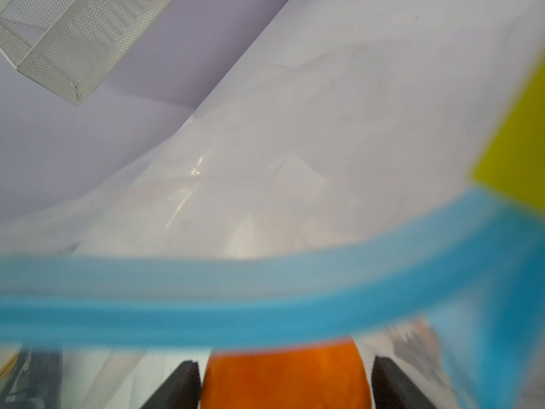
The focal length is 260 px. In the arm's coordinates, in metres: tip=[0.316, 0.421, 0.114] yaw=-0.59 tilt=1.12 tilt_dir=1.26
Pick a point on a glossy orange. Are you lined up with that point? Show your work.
Glossy orange: pixel (285, 405)
Going straight down, the gripper lands at: (280, 371)
Error right in the image: about 0.009 m
Error up in the image: about -0.010 m
Image right, in the arm's axes = (cos(yaw), sin(yaw)) = (cos(-0.59), sin(-0.59)) = (0.831, -0.556)
Image up, in the arm's axes = (-sin(yaw), cos(yaw)) = (0.556, 0.831)
Move = error right * image right + error up * image up = 0.009 * (0.831, -0.556) + (-0.010) * (0.556, 0.831) = (0.002, -0.013) m
Target = tip + move = (0.316, 0.421) + (0.002, -0.013) = (0.318, 0.408) m
Distance to move = sqrt(0.002^2 + (-0.013)^2) = 0.013 m
Lined up (within 0.02 m)? 0.013 < 0.02, so yes
